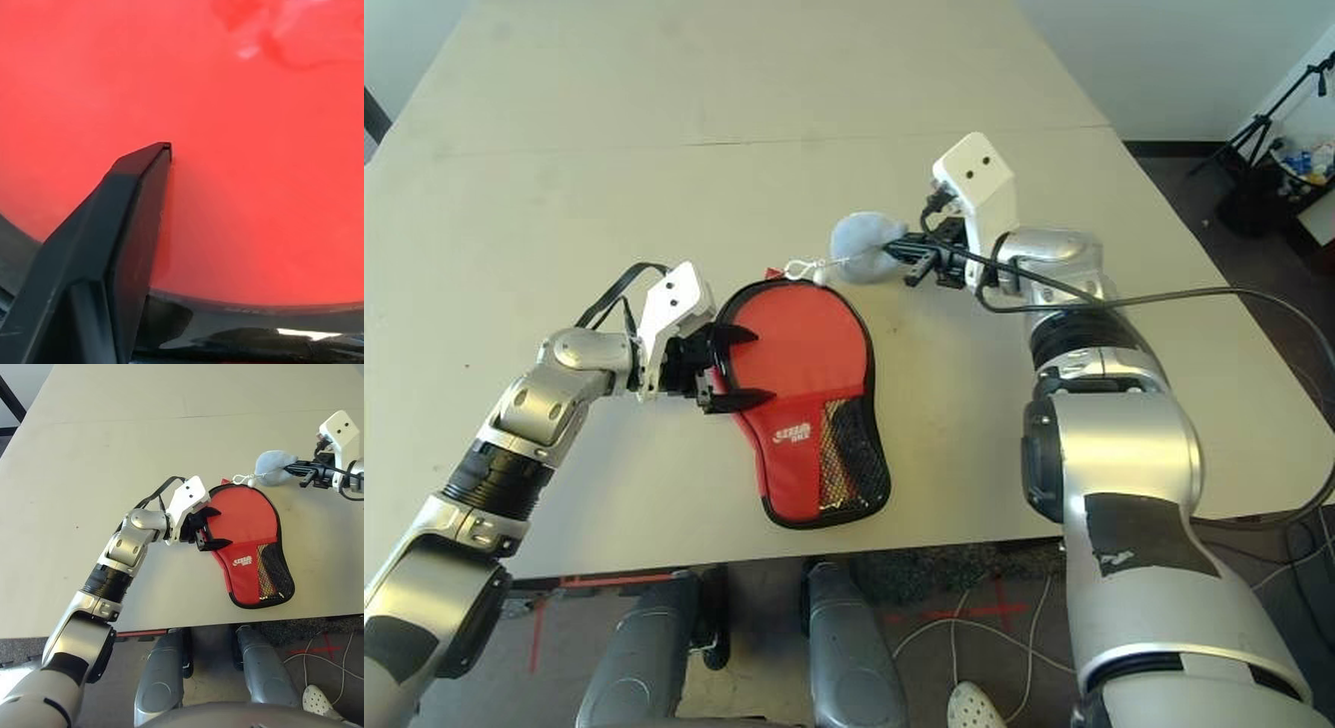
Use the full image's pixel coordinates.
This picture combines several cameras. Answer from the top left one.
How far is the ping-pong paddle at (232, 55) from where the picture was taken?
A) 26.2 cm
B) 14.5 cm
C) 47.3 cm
B
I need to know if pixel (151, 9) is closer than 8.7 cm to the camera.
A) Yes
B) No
B
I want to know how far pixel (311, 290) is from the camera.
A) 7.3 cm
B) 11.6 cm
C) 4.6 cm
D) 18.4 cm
B
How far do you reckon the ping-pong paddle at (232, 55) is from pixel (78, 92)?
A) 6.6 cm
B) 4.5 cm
B
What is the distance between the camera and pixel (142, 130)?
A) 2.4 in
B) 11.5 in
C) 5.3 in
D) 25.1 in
C
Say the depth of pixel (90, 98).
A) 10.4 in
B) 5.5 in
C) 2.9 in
B
